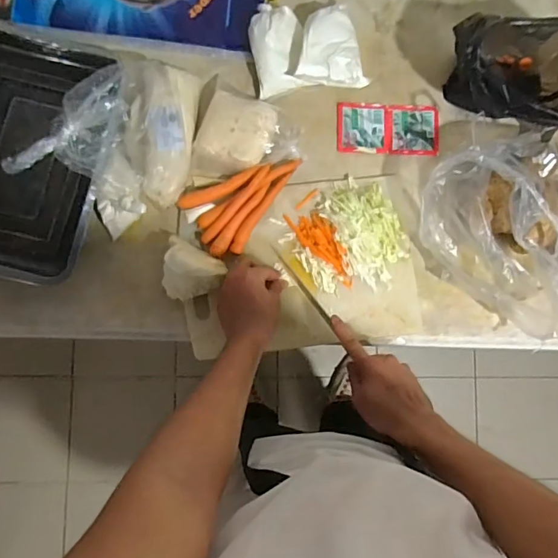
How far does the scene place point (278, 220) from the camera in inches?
27.03

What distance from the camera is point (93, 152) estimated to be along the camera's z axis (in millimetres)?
627

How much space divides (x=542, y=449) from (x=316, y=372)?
685 millimetres

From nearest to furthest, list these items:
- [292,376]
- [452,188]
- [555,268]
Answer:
[555,268]
[452,188]
[292,376]

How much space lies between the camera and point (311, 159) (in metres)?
0.711

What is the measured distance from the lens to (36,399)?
4.601ft

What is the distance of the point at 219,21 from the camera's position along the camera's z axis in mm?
708

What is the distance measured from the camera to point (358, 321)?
67.0cm

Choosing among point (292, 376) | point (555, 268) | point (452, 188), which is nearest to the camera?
point (555, 268)

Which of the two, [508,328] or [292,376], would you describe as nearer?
[508,328]

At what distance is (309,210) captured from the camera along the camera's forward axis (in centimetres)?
69.0

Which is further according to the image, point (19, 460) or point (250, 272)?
point (19, 460)

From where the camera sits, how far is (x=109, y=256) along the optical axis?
0.673m

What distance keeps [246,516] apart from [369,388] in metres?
0.233

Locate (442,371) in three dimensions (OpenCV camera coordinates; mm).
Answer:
(477, 269, 1350)

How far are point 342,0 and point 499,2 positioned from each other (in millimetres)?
240

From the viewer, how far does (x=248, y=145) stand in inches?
25.91

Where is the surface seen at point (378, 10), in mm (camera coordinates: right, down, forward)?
(154, -414, 716)

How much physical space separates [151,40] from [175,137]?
0.173m

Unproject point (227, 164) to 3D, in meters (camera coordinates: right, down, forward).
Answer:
(-0.074, -0.163, 0.672)

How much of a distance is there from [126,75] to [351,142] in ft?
1.110

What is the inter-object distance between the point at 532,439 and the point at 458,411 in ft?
0.744

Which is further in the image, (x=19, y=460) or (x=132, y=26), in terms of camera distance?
(x=19, y=460)
